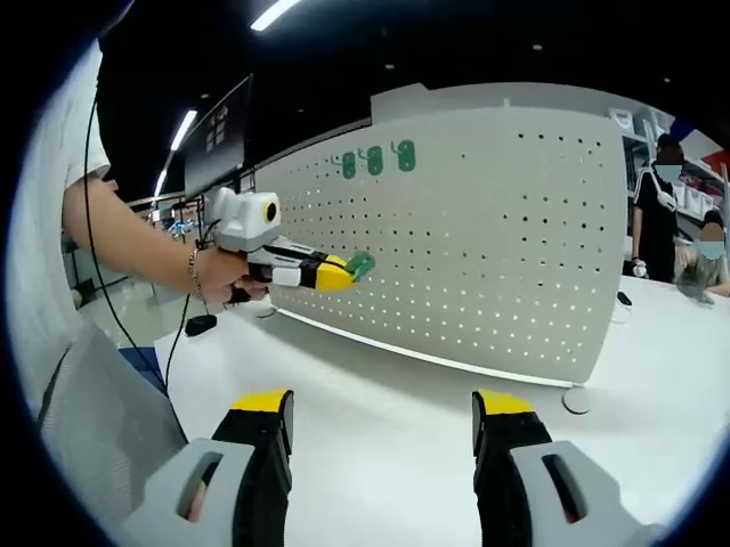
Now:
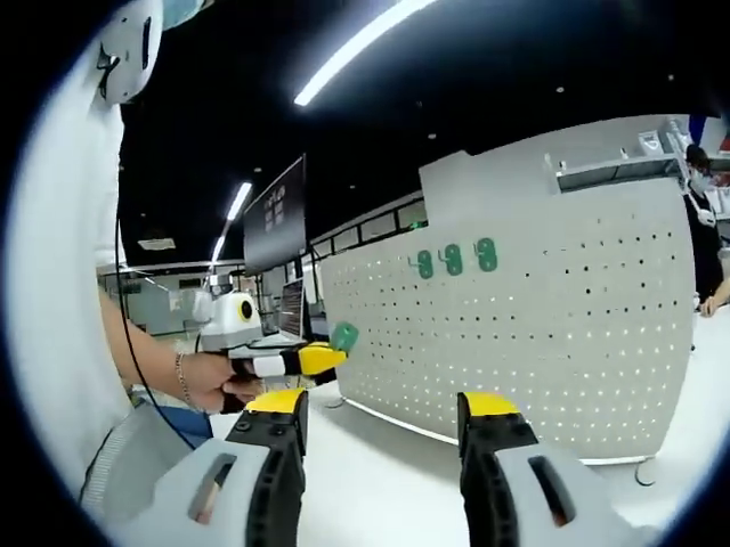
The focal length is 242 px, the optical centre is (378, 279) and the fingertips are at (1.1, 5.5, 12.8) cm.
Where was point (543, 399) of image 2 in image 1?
[475, 319]
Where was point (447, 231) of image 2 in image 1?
[386, 134]
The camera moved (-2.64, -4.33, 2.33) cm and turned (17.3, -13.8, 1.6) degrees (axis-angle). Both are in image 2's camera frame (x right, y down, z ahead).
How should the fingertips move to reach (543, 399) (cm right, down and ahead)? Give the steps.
In image 1: (475, 319)
Lens distortion: too large to triangulate
Depth ≈ 23.5 cm
Right of the camera ≈ 21.8 cm
Down from the camera ≈ 15.8 cm
From the fingertips = (right, down, depth) − fingertips = (21.8, 15.8, 23.5) − (1.1, 5.5, 12.8) = (20.7, 10.3, 10.7) cm
If I closed now, would that point be between the fingertips? no
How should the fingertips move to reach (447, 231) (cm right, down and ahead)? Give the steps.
In image 1: (386, 134)
Lens distortion: too large to triangulate
Depth ≈ 33.4 cm
Right of the camera ≈ 10.0 cm
Down from the camera ≈ -6.9 cm
From the fingertips = (right, down, depth) − fingertips = (10.0, -6.9, 33.4) − (1.1, 5.5, 12.8) = (8.9, -12.4, 20.6) cm
If I closed now, would that point be between the fingertips? no
